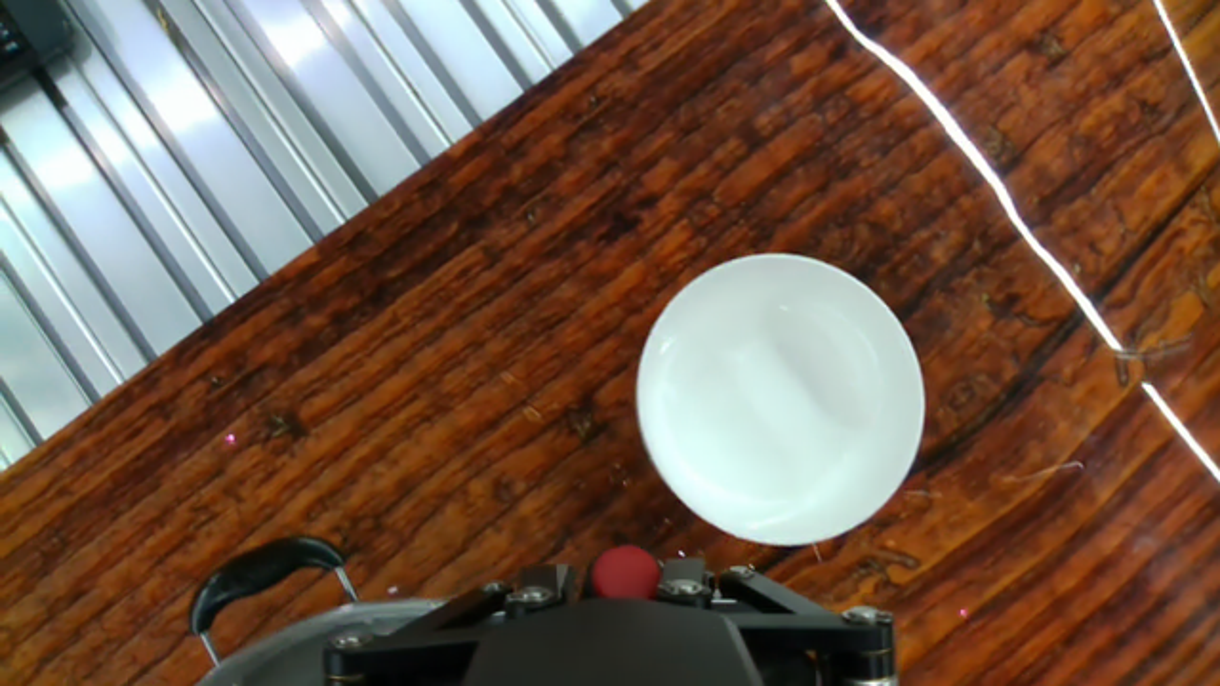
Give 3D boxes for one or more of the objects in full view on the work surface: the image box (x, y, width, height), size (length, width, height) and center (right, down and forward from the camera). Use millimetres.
1. white bowl: [637, 253, 288, 292]; [155, 150, 63]; [92, 33, 500] mm

